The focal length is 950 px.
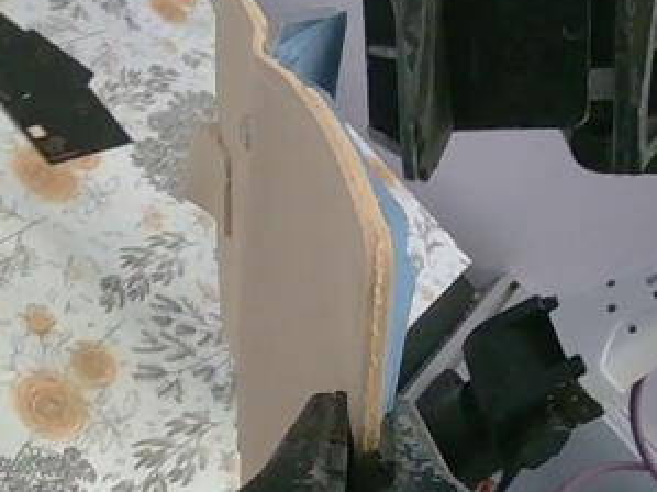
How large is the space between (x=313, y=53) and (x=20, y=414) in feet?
1.13

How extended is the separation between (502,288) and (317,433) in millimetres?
794

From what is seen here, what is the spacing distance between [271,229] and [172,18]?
0.70 m

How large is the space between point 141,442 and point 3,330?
9.6 cm

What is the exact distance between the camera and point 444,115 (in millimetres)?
245

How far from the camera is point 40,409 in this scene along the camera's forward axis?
19.55 inches

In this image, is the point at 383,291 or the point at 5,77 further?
the point at 5,77

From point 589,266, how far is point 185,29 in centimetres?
43.0

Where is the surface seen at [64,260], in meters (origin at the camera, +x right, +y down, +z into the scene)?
(-0.157, 0.009, 0.574)

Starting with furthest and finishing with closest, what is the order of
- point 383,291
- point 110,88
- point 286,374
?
1. point 110,88
2. point 286,374
3. point 383,291

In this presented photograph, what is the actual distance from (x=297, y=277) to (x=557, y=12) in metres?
0.13

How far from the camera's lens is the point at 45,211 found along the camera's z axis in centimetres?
59.0

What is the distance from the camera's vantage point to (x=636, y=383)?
555mm

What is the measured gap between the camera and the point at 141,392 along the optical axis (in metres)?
0.55

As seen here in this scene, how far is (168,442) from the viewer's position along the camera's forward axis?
53.5 centimetres

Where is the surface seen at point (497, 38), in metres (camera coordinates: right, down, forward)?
(0.046, -0.056, 0.257)

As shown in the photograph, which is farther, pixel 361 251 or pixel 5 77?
pixel 5 77

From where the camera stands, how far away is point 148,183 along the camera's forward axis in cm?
67.0

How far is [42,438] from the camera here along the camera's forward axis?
486mm

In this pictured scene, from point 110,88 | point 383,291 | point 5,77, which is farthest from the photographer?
point 110,88

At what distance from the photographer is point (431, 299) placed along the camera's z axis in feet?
2.67

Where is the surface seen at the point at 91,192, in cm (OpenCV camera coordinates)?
(-15.4, -3.4, 62.8)
